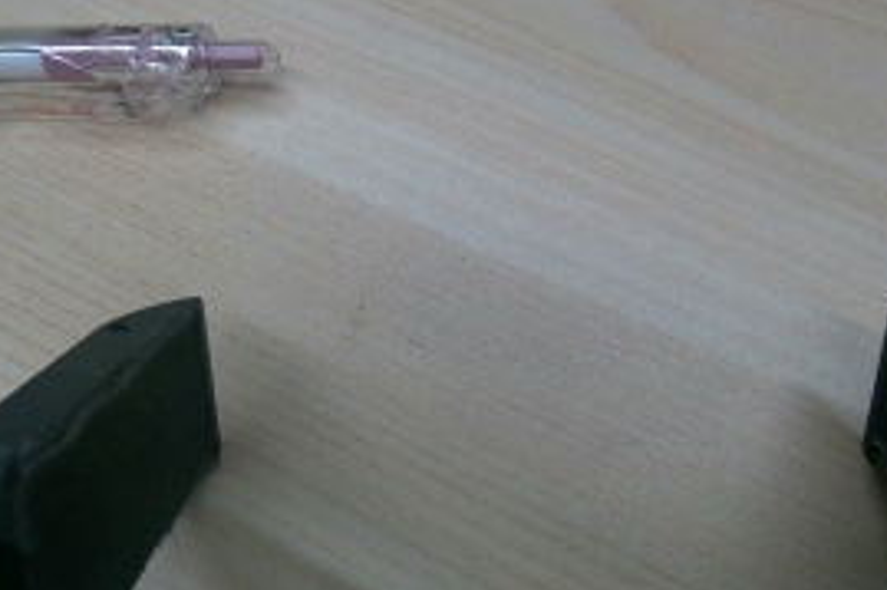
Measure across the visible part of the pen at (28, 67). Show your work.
True span ≈ 1.5 cm
Edge pixels: (28, 28), (28, 117)
Span in the image = 117 - 28 = 89 px
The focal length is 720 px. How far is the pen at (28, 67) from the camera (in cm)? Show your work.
Depth = focal length × true span / span in the image = 720 × 1.5 / 89 = 12.1 cm
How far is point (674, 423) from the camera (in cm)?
10.0
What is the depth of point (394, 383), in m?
0.103
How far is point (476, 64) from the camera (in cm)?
13.0
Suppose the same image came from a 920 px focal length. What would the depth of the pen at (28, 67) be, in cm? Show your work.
Depth = focal length × true span / span in the image = 920 × 1.5 / 89 = 15.5 cm
